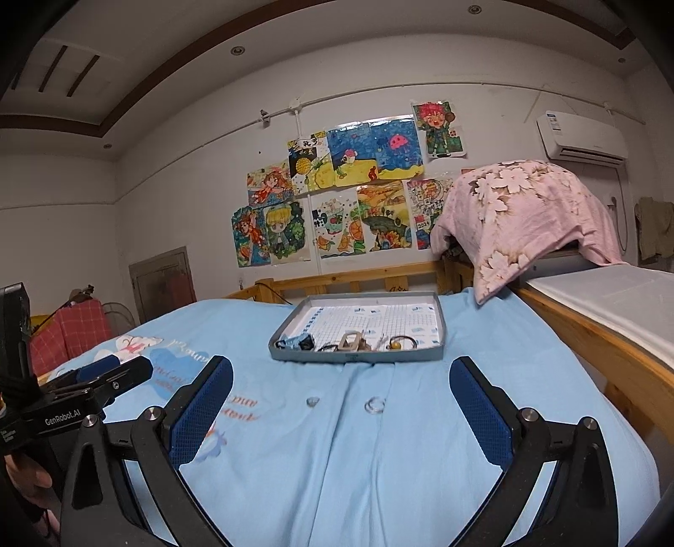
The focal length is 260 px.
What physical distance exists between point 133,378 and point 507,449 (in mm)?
209

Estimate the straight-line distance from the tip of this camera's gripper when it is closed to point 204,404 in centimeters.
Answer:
7.2

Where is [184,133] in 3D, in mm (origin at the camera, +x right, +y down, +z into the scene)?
(-1205, -1174, 1503)

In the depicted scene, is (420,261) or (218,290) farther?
(218,290)

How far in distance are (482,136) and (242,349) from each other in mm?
1517

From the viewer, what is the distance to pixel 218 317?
0.630m

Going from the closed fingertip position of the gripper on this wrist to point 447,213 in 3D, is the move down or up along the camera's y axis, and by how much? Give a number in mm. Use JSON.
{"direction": "up", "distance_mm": 258}

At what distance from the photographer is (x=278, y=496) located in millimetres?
178

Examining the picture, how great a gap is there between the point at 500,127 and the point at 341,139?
0.943m

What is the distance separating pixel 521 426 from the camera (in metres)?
0.056

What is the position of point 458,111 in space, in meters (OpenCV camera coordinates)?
(0.675, -0.972, 1.108)

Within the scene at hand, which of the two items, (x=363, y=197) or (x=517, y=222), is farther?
(x=363, y=197)

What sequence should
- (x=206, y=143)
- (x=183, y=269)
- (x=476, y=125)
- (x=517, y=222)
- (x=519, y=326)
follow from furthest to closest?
(x=183, y=269) > (x=206, y=143) > (x=476, y=125) > (x=517, y=222) > (x=519, y=326)

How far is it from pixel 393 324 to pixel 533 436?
0.519m

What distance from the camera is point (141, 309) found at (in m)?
1.936

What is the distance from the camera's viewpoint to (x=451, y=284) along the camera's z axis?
4.044ft

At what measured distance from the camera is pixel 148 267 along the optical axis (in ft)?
5.940

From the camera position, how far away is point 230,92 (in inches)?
53.82

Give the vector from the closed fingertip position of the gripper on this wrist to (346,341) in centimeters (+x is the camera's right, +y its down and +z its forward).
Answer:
(1.2, 7.4, 36.2)

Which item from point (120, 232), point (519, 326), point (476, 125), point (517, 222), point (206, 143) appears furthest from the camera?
point (120, 232)

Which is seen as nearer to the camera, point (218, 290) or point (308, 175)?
point (308, 175)

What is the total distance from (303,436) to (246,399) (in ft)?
0.453

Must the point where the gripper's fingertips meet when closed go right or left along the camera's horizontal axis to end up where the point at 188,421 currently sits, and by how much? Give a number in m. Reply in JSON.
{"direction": "left", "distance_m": 0.051}

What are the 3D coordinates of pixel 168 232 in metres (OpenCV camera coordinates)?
(-1.333, -0.406, 1.683)

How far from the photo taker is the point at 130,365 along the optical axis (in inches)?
5.10

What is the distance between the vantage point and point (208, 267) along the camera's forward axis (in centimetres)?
164.0

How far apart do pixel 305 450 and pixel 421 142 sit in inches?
56.47
